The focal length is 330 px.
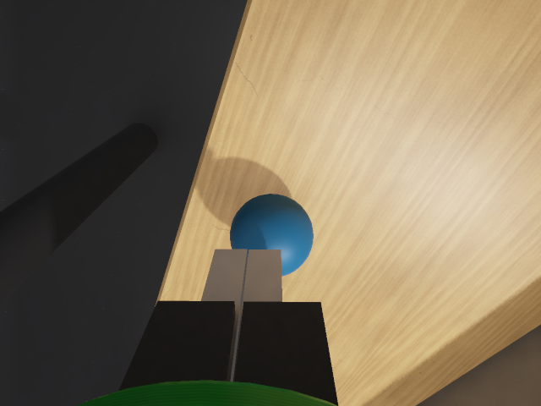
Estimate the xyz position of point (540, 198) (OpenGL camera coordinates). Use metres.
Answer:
(0.135, 0.002, -0.163)

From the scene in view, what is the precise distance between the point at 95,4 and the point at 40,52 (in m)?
0.19

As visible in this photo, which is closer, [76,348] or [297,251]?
[297,251]

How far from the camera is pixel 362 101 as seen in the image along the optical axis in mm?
144

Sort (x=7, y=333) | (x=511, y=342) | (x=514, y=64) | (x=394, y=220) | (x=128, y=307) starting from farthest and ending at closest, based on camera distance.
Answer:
1. (x=7, y=333)
2. (x=128, y=307)
3. (x=511, y=342)
4. (x=394, y=220)
5. (x=514, y=64)

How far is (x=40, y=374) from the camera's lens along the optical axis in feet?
4.62

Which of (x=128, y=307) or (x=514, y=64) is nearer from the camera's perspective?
(x=514, y=64)

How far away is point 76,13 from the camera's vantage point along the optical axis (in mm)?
735

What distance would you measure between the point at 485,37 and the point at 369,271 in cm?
12.5

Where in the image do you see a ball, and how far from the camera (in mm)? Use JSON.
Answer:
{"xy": [274, 229], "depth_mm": 137}

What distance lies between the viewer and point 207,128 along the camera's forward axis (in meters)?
0.85

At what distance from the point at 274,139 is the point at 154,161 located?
81.8 centimetres

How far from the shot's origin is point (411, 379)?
0.24m

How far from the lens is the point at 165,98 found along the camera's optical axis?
818 mm

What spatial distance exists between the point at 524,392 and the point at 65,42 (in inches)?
38.57

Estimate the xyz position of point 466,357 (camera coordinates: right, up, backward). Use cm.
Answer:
(13.3, -10.5, -22.3)

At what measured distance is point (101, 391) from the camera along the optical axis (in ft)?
4.75

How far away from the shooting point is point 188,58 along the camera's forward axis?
77.1 cm
